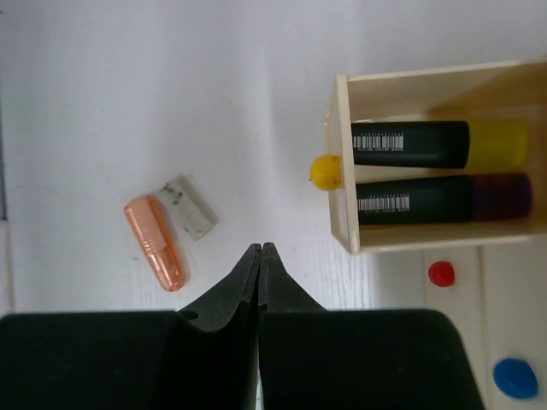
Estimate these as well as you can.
> camera frame is x right, y down, z forward. where is the yellow knob, in mm?
(25, -18, 169)
> Give three numbers, x, y, z, in mm: the position of the white eraser relative to the camera, with axes x right, y down, z forward.
(-71, 0, 284)
